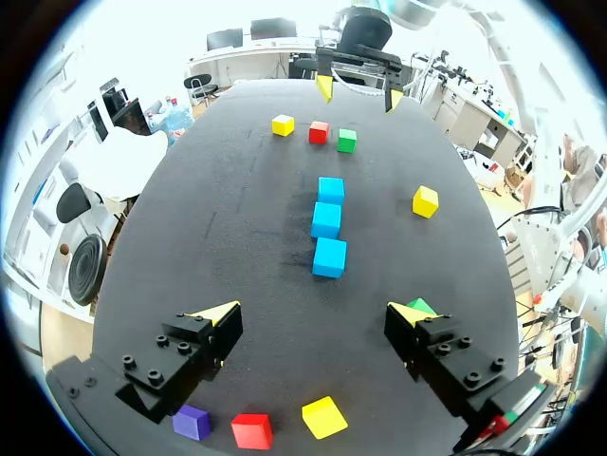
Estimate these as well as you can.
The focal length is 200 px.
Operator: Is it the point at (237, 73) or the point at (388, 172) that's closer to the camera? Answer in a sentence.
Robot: The point at (388, 172) is nearer the lens.
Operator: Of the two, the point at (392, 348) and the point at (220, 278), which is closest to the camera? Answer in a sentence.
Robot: The point at (392, 348) is in front.
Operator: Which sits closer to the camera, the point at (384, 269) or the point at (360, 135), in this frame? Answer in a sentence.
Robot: The point at (384, 269) is in front.
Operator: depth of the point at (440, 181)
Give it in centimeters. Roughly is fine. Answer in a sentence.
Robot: Its depth is about 32 centimetres.
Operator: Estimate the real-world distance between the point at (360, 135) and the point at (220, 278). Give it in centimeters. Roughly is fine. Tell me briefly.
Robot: 36 centimetres
